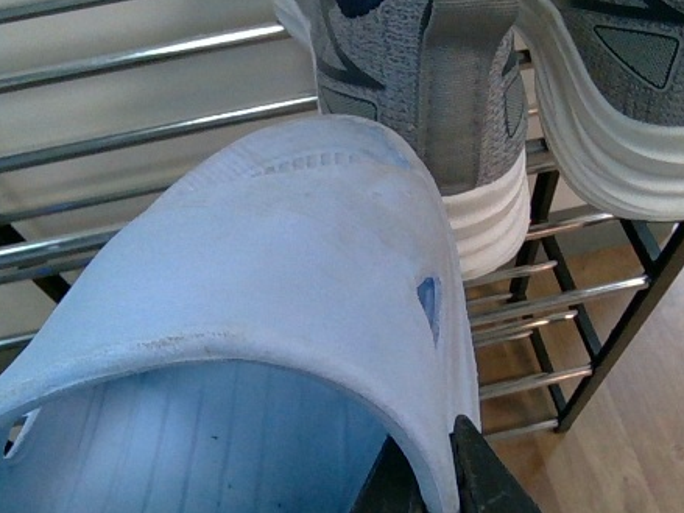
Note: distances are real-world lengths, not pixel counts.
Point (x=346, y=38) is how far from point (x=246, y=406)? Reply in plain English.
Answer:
In the real scene, point (x=246, y=406) and point (x=346, y=38) are separated by 0.113 m, point to point.
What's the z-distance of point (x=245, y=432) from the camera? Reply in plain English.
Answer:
Along the camera's viewing axis, point (x=245, y=432) is 0.157 m out.
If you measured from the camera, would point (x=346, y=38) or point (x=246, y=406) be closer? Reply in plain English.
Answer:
The nearer to the camera, of point (x=346, y=38) and point (x=246, y=406), is point (x=246, y=406).
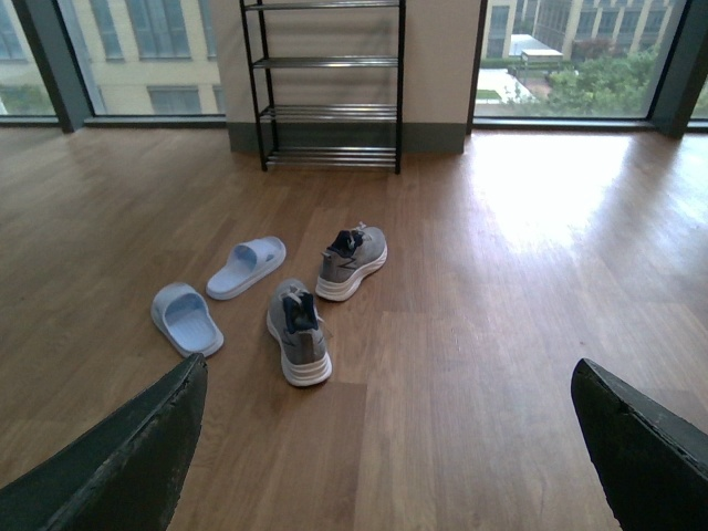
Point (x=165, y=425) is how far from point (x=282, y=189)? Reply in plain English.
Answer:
In the real scene, point (x=282, y=189) and point (x=165, y=425) are separated by 1.418 m, point to point.
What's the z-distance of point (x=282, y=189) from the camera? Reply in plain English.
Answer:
Along the camera's viewing axis, point (x=282, y=189) is 1.452 m out.
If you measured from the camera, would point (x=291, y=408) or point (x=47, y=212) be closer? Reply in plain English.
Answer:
The nearer to the camera, of point (x=291, y=408) and point (x=47, y=212), is point (x=291, y=408).
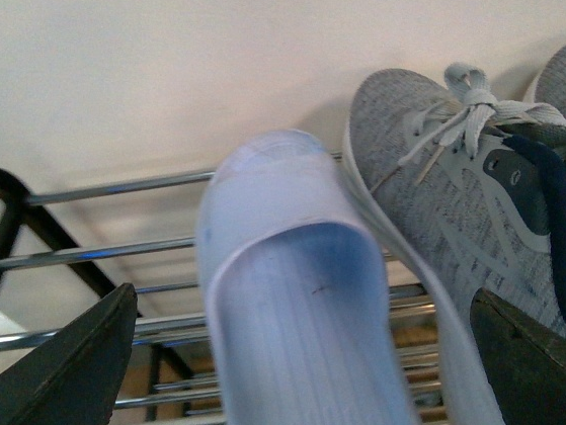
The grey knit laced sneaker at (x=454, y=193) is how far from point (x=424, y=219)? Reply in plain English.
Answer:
In the real scene, point (x=424, y=219) and the grey knit laced sneaker at (x=454, y=193) are separated by 0.026 m, point to point.
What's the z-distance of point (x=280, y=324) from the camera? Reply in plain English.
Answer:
Along the camera's viewing axis, point (x=280, y=324) is 0.213 m out.
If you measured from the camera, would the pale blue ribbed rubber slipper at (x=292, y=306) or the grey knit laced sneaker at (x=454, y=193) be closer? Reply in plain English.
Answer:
The nearer to the camera, of the pale blue ribbed rubber slipper at (x=292, y=306) and the grey knit laced sneaker at (x=454, y=193), is the grey knit laced sneaker.
